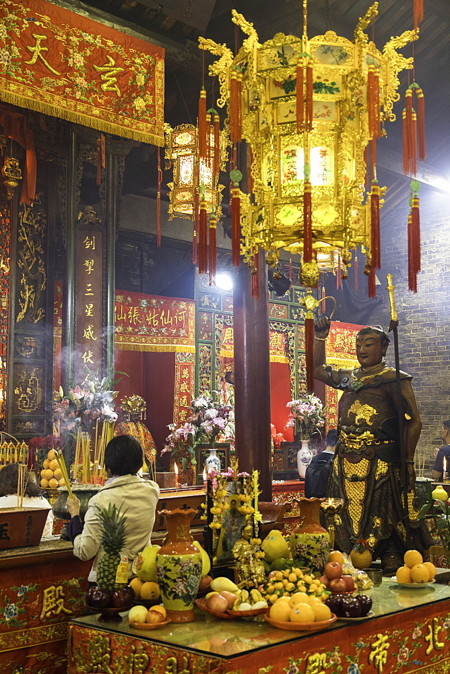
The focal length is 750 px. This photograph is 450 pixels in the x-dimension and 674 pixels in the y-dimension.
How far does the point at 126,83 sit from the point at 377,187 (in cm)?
185

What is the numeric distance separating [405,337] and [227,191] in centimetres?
344

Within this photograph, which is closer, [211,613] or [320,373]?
[211,613]

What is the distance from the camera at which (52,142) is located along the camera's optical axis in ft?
20.3

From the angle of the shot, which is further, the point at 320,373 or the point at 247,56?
the point at 320,373

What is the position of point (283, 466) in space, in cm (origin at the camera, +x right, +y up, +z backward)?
(62, -137, -791)

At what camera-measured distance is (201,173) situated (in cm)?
598

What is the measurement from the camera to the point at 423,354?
1025 cm

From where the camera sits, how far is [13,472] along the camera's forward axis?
3.30 metres

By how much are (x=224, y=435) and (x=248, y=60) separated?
15.3ft

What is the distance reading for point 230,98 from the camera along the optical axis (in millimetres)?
3234

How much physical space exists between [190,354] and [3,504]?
529 cm

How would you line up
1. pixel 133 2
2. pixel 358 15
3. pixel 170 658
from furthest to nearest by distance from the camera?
1. pixel 358 15
2. pixel 133 2
3. pixel 170 658

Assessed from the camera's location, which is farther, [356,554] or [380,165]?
[380,165]

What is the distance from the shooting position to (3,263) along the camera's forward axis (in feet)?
19.5

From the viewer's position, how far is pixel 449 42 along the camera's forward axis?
812cm

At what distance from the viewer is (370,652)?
2.42 m

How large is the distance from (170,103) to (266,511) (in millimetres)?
4976

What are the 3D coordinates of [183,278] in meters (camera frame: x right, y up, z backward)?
(-0.51, 0.72, -9.19)

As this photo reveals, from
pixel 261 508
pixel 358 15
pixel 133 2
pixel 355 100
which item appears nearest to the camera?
pixel 355 100

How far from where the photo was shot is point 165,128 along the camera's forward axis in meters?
6.05

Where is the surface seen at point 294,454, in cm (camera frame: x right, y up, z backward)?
(74, -125, -798)

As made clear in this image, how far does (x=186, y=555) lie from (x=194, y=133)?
437cm
